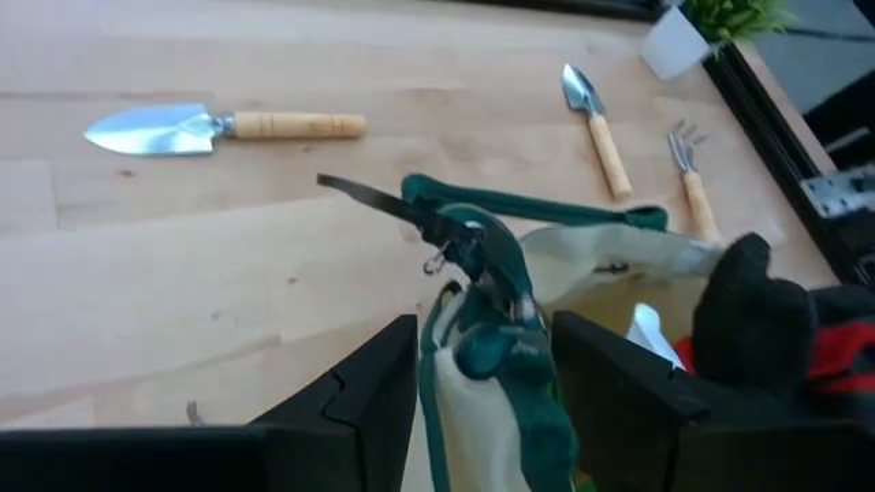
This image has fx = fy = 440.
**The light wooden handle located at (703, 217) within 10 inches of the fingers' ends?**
no

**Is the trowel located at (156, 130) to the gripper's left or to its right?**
left

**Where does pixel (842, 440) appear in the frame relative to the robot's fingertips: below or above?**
below

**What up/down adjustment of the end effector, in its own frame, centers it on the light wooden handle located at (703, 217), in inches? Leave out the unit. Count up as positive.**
-2.7

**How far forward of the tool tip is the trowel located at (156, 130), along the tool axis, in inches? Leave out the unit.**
7.4

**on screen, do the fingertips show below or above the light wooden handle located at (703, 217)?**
below

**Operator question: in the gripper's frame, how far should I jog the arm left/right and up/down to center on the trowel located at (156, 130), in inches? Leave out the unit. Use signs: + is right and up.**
[-7.5, 1.3]

